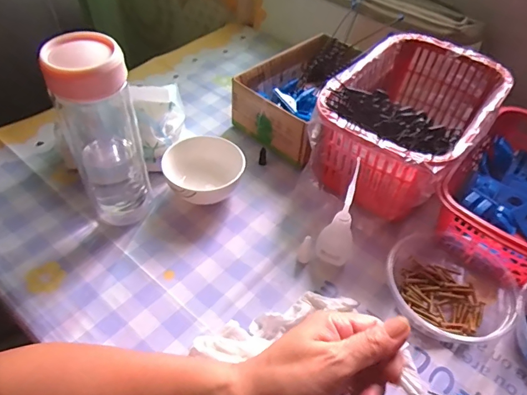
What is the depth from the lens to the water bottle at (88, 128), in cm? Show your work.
Opposite edges: (68, 32), (135, 223)
Real size across the view ≈ 19.5 cm
Apparent size = √((135 - 68)² + (223 - 32)²) = 202 px
Focal length ≈ 420 px
Depth = focal length · real size / apparent size = 420 · 19.5 / 202 = 40.5 cm
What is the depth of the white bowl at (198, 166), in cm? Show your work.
Opposite edges: (161, 167), (245, 167)
Real size across the view ≈ 9.5 cm
Apparent size = 245 - 161 = 84 px
Depth = focal length · real size / apparent size = 420 · 9.5 / 84 = 47.5 cm
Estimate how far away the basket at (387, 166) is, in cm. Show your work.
Opposite edges: (460, 46), (329, 192)
Real size across the view ≈ 23.1 cm
Apparent size = √((460 - 329)² + (192 - 46)²) = 196 px
Depth = focal length · real size / apparent size = 420 · 23.1 / 196 = 49.5 cm
